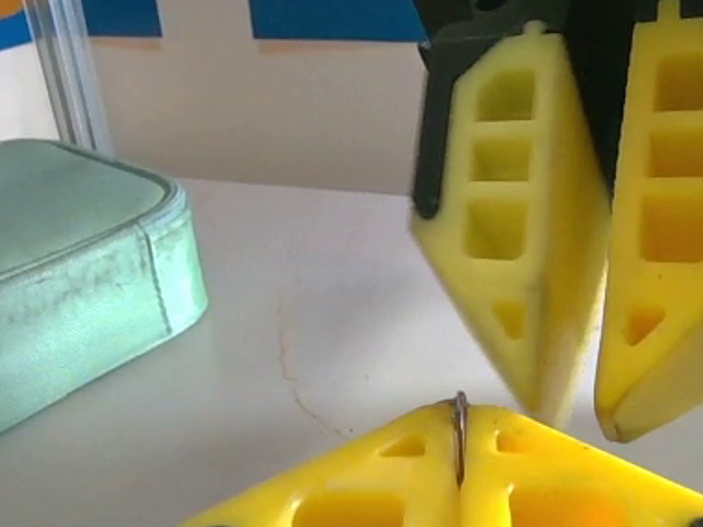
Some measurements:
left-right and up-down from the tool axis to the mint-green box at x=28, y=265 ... left by 23.5 centimeters / down by 14.3 centimeters
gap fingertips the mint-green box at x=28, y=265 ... 38.2 centimeters
